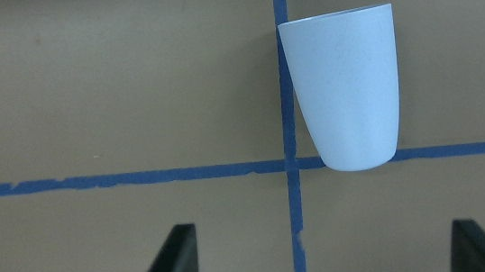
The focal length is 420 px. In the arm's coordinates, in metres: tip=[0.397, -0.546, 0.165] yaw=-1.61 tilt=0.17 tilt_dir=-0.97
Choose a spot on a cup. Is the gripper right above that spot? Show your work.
Cup: pixel (341, 52)
Spot straight below the gripper: (279, 153)
Error right in the picture ≈ 0.031 m
Error up in the picture ≈ 0.073 m
Picture right, in the arm's axes = (cos(yaw), sin(yaw)) = (cos(-1.61), sin(-1.61)) = (-0.039, -0.999)
Picture up, in the arm's axes = (-sin(yaw), cos(yaw)) = (0.999, -0.039)
Move = error right * picture right + error up * picture up = 0.031 * (-0.039, -0.999) + 0.073 * (0.999, -0.039) = (0.072, -0.034) m
New position = tip + move = (0.397, -0.546) + (0.072, -0.034) = (0.469, -0.580) m
Distance to move = sqrt(0.072^2 + (-0.034)^2) = 0.080 m
Lined up (within 0.02 m)? 0.080 >= 0.02, so no
